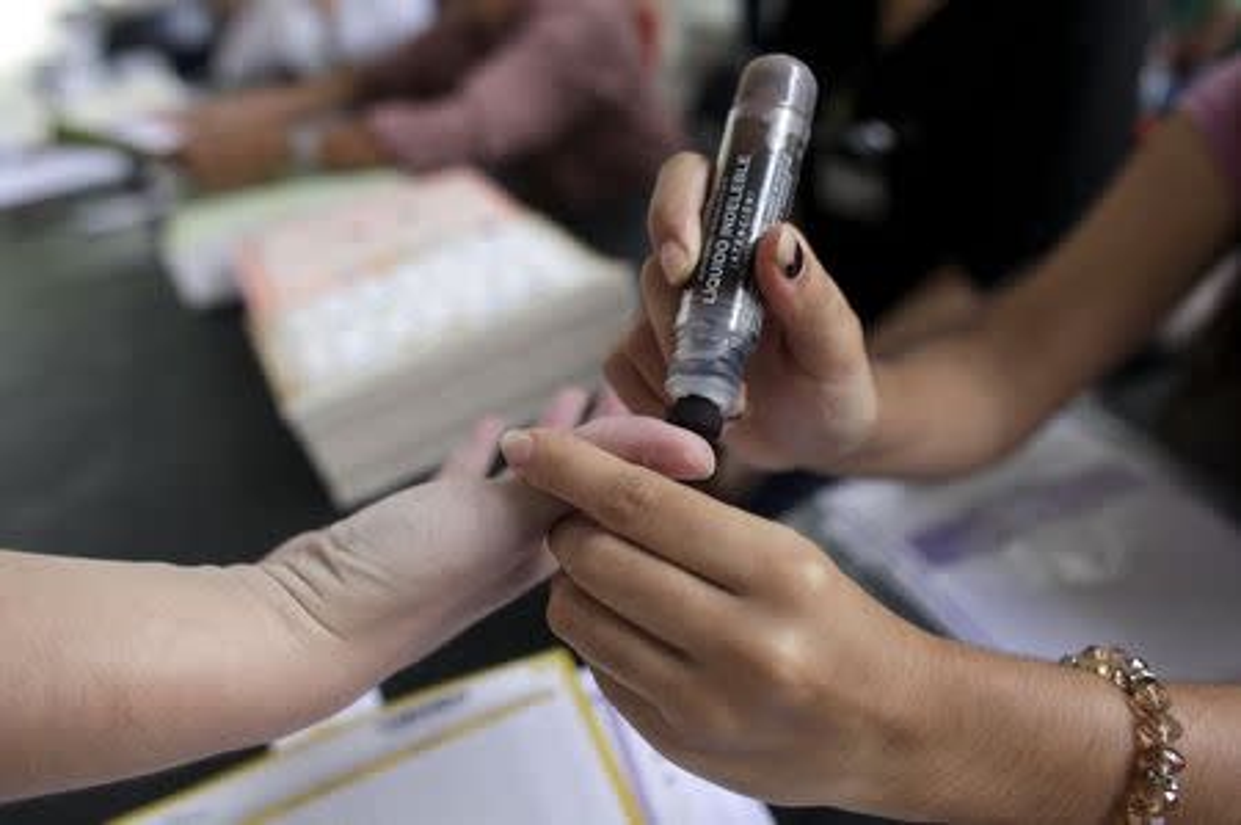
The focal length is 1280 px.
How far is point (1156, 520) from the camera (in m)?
0.542
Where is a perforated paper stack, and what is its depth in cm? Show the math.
Pixel: (423, 324)
Opposite edges: (263, 365), (627, 271)
Size in pixels = sqrt((627 - 263)**2 + (365 - 271)**2) = 376 px
True size ~ 17.3 cm
Depth = focal length * true size / size in pixels = 1280 * 17.3 / 376 = 58.9 cm
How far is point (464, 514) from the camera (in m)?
0.400
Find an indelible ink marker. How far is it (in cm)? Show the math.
Pixel: (737, 238)
Opposite edges: (690, 429), (784, 56)
Size in pixels = sqrt((784 - 690)**2 + (429 - 56)**2) = 385 px
True size ~ 12.1 cm
Depth = focal length * true size / size in pixels = 1280 * 12.1 / 385 = 40.2 cm
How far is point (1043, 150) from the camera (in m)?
0.646
